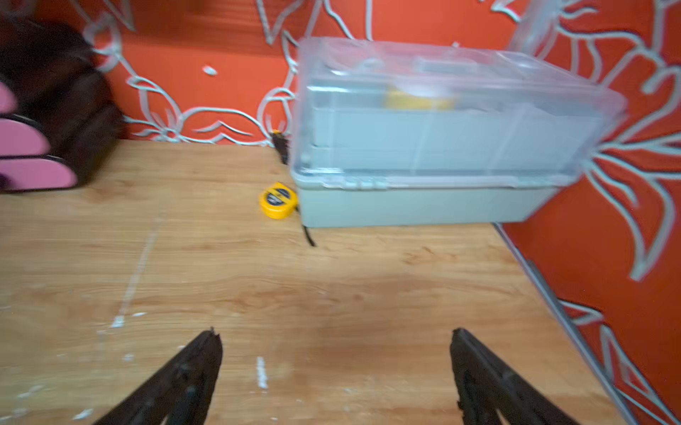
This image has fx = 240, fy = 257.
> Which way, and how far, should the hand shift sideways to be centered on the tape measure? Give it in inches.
3.9 inches to the left
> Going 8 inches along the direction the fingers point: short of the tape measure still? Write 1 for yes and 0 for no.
1
